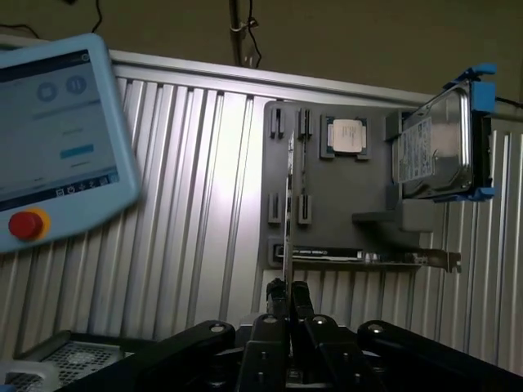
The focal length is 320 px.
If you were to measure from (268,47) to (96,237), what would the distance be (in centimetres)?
116.0

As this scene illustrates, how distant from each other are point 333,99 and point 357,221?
0.165 m

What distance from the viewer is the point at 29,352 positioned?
313mm

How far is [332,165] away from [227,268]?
0.183 meters

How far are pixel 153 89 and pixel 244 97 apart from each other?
11.7cm

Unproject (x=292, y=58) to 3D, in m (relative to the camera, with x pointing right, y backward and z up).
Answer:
(0.128, -1.312, 0.579)

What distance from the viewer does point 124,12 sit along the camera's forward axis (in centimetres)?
128.8

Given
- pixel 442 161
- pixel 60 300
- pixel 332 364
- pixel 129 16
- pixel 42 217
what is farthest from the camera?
pixel 129 16

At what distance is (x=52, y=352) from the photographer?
334mm

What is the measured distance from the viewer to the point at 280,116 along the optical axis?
0.397 metres

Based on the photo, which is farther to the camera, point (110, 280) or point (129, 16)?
point (129, 16)

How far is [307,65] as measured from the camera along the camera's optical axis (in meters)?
1.314

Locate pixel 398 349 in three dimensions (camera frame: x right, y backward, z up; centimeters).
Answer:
(4.0, -9.3, -4.4)

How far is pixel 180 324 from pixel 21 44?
405 mm

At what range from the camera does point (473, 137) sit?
0.265 metres

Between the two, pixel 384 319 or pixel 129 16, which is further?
pixel 129 16

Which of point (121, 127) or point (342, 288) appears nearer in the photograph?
point (121, 127)

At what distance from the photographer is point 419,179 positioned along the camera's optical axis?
1.100 ft

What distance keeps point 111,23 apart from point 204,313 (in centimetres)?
134.1

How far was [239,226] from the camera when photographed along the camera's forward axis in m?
0.403

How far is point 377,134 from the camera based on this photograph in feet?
1.353

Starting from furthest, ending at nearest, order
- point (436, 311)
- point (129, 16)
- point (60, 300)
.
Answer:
point (129, 16)
point (436, 311)
point (60, 300)

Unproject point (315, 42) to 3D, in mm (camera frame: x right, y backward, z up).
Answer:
(228, -1327, 655)
